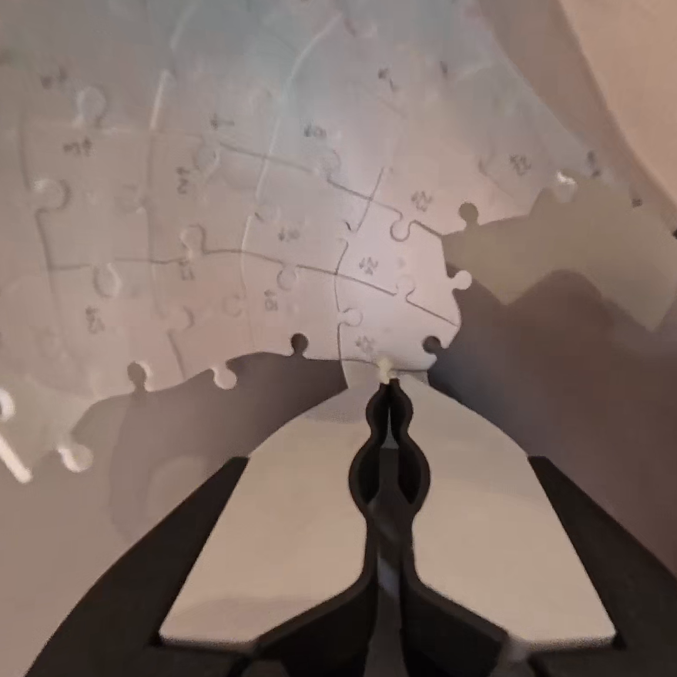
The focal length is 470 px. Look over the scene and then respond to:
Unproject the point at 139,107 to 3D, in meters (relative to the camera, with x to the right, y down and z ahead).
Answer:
(-0.036, -0.040, 0.103)

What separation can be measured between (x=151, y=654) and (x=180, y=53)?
101mm

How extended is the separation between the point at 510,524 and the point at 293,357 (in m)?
0.092

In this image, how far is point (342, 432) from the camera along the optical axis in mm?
101

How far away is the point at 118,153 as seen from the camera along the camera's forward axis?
0.340ft

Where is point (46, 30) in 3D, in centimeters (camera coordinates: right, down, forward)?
(-4.0, -4.1, 8.2)

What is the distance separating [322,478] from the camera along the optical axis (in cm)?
8.8

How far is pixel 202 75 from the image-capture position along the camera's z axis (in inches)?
4.21

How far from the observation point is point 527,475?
8.3 centimetres

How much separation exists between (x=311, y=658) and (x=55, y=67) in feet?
0.318

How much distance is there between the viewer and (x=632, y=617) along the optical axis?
0.180ft

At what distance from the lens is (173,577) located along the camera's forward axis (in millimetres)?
69

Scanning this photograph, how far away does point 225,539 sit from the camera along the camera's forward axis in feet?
0.247

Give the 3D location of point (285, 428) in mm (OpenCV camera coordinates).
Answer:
(-11, 21, 104)

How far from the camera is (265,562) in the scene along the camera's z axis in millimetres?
70
